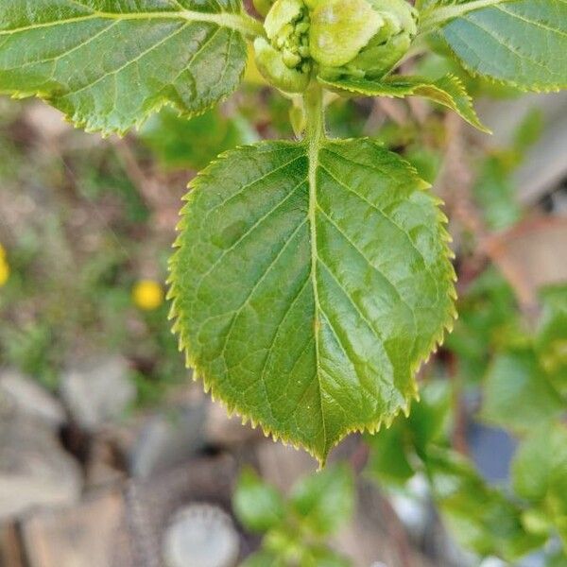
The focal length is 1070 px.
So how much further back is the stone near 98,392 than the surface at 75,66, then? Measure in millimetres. 343 mm
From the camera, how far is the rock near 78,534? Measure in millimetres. 658 mm
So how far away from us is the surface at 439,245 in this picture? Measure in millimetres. 286 mm
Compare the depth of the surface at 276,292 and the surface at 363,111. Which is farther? the surface at 363,111
